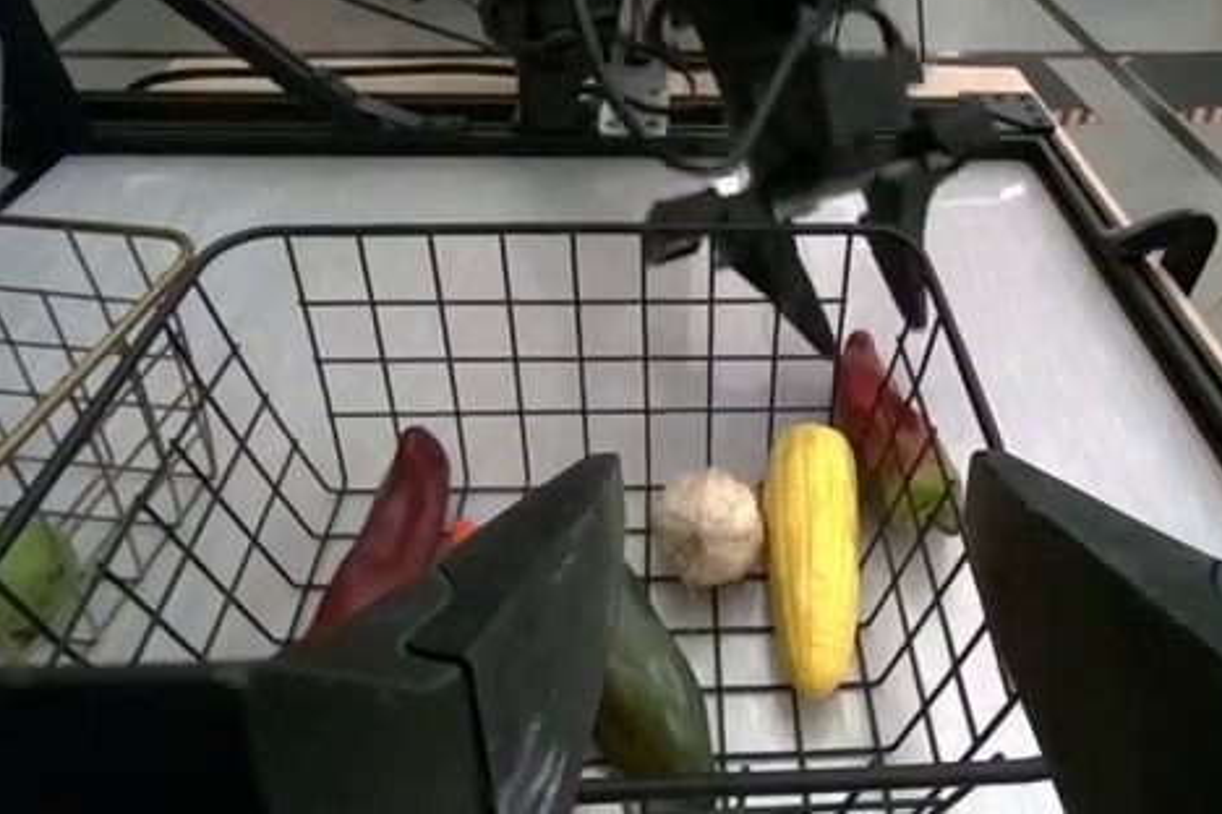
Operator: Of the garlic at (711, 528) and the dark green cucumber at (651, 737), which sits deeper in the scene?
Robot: the garlic
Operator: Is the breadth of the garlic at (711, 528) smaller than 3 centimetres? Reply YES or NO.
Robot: NO
